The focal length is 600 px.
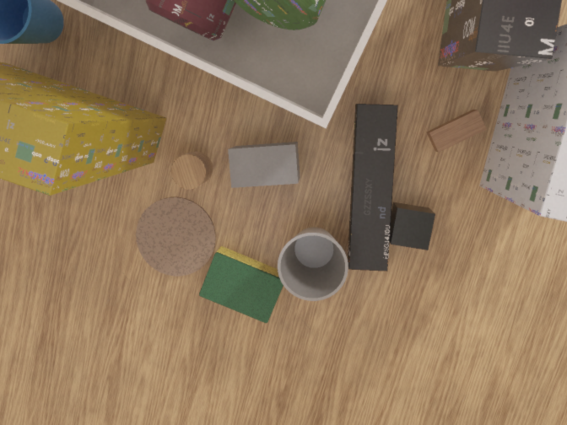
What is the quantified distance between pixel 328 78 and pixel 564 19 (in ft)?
0.852

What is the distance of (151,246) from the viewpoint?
0.717m

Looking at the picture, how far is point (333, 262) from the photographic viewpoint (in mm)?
685

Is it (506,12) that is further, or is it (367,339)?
(367,339)

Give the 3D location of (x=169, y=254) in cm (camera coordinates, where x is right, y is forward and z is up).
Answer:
(-13.7, 71.7, -5.0)

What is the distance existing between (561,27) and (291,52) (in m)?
0.274

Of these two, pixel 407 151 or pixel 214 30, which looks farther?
pixel 407 151

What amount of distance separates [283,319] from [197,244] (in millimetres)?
137

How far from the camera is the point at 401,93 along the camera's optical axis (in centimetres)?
67.1

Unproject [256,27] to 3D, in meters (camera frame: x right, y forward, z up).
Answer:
(-0.030, 0.666, 0.206)

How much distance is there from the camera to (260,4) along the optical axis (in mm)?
529

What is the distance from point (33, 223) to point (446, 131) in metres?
0.497

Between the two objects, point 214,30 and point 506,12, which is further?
point 214,30

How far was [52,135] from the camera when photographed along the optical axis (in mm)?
428

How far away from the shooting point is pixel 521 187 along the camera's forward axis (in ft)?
1.789

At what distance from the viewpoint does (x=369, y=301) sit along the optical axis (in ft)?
2.343

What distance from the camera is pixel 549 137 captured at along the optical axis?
50.5cm
